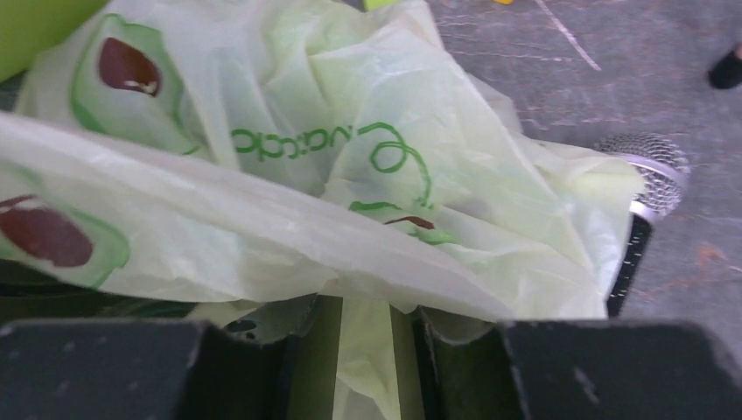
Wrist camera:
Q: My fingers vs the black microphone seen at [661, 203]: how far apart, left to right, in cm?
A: 14.7 cm right
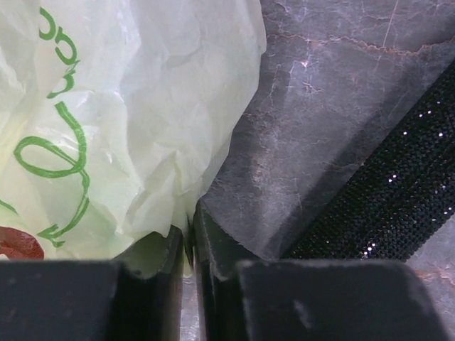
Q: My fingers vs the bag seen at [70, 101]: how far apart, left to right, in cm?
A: 5.6 cm left
